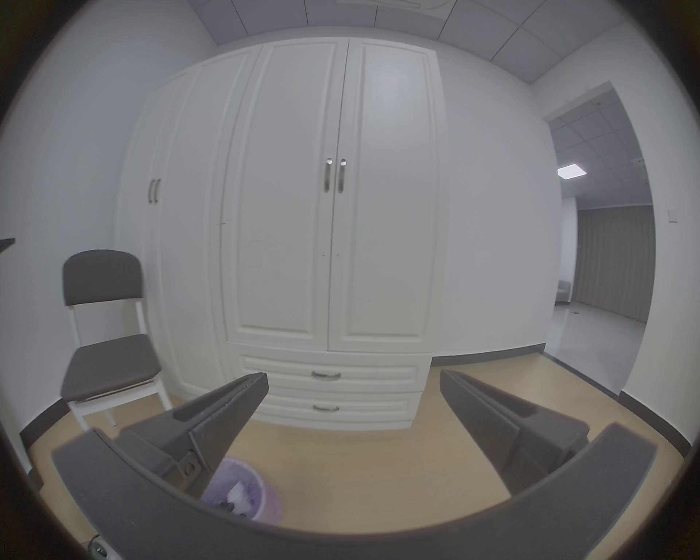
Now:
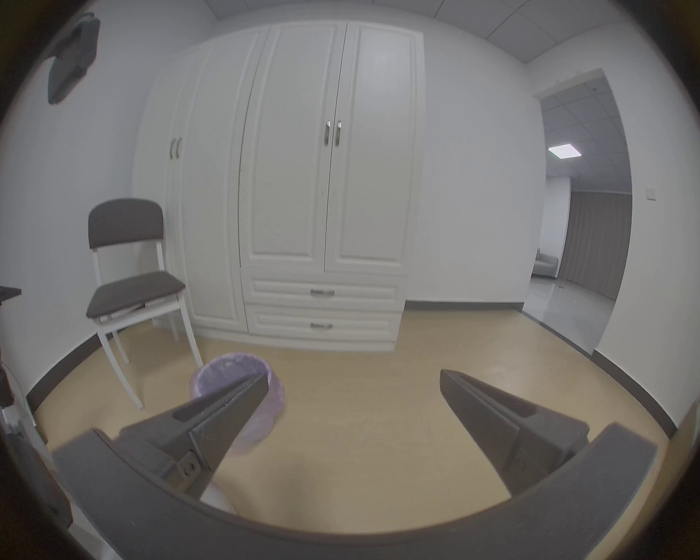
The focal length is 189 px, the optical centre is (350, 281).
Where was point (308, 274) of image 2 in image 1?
[308, 354]
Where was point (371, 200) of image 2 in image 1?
[386, 262]
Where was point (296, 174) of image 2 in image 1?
[290, 230]
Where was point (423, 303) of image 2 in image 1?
[443, 358]
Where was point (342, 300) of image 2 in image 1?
[350, 383]
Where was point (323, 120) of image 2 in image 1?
[322, 157]
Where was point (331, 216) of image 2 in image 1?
[336, 285]
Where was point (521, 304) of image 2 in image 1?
[543, 345]
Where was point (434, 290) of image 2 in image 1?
[452, 342]
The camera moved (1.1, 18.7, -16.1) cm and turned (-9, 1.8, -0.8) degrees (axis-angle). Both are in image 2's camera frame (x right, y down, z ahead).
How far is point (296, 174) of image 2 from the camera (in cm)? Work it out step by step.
Same point in image 1: (290, 230)
Lens distortion: too large to triangulate
Depth by eye ≈ 71.0 cm
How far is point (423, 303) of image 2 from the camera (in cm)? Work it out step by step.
Same point in image 1: (443, 358)
Lens distortion: too large to triangulate
Depth by eye ≈ 158.1 cm
